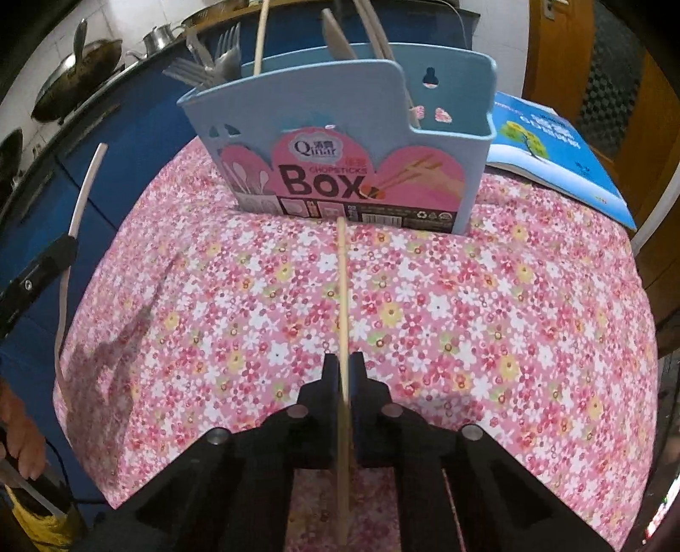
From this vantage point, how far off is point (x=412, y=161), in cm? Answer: about 11.8 cm
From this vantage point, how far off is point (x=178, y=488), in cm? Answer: about 4.3 cm
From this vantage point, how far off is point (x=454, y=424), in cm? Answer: about 10.4 cm
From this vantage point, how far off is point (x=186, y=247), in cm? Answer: about 18.9 cm
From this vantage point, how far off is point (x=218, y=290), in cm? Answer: about 16.2 cm
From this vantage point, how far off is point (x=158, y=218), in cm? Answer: about 22.1 cm
